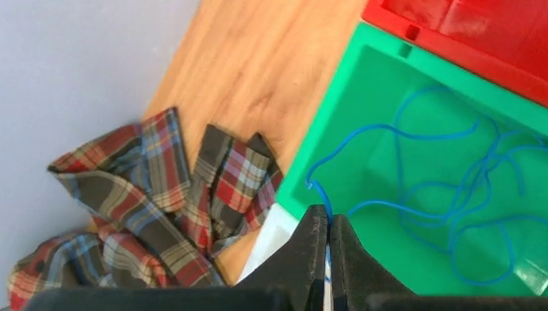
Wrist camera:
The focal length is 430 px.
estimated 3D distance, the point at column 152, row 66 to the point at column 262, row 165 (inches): 7.2
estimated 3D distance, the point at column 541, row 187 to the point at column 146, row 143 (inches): 15.2
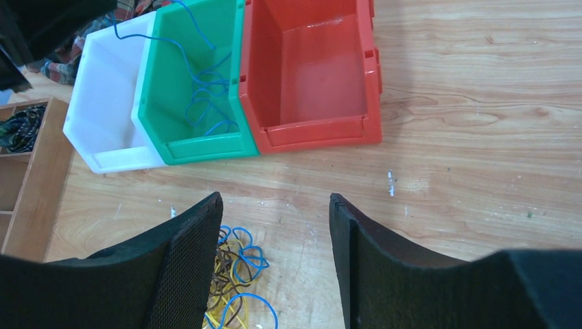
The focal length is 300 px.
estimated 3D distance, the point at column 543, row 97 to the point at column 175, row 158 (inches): 14.1
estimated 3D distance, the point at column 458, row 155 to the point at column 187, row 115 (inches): 11.9
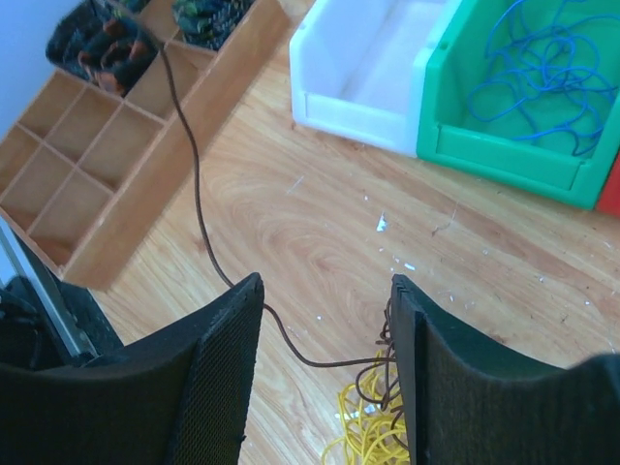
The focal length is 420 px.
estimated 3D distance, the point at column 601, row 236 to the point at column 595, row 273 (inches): 1.0
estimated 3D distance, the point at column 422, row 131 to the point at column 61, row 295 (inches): 17.1
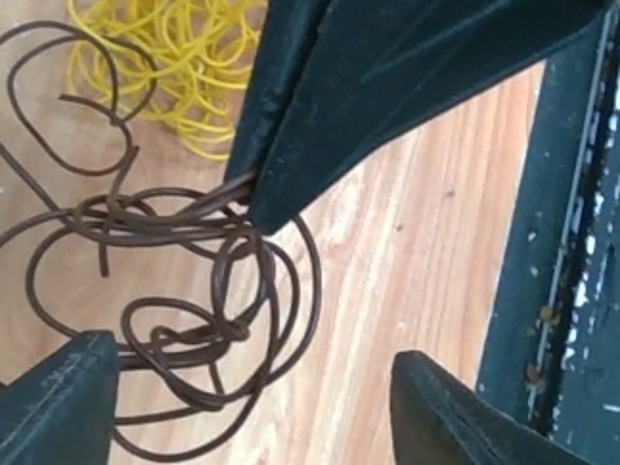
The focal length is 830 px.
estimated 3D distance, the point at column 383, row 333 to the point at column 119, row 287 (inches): 4.2
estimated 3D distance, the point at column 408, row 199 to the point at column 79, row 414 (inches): 9.5
